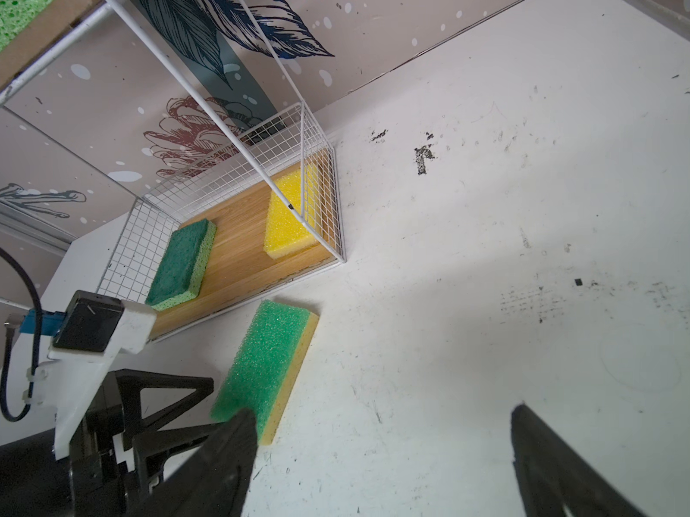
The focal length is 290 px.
* **fingertip plane to the lighter green sponge at pixel column 256, row 386 (meters):** 0.132
* **the yellow sponge at pixel column 287, row 238 forward separation from the fingertips along the approach axis (meters):** 0.249
* **end effector lateral offset to the lighter green sponge at pixel column 256, row 386 (meters):** left by 0.117
